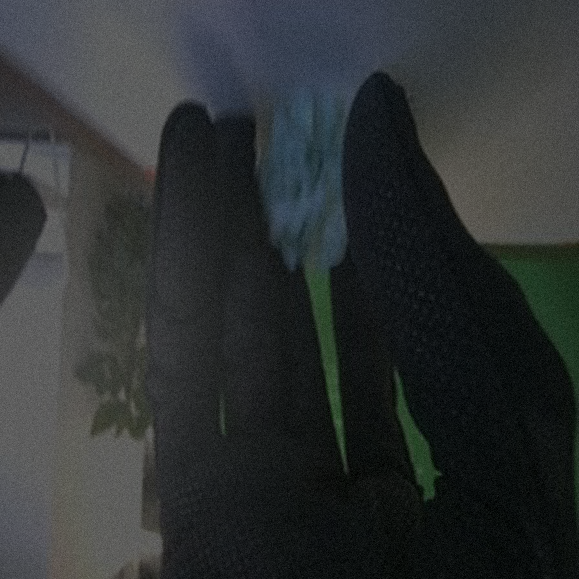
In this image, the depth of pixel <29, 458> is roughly two hundred twenty-one centimetres.
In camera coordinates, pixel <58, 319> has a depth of two hundred twenty-two centimetres.
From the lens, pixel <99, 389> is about two hundred forty-one centimetres away.
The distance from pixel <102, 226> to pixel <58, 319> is fifty-five centimetres.
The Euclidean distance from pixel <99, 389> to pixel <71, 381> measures twenty centimetres.
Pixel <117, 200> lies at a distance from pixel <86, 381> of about ninety-one centimetres.
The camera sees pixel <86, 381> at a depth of two hundred thirty-four centimetres.
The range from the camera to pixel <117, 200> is two hundred sixty-one centimetres.
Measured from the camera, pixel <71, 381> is two hundred thirty centimetres away.
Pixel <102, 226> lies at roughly two hundred fifty-three centimetres from the camera.
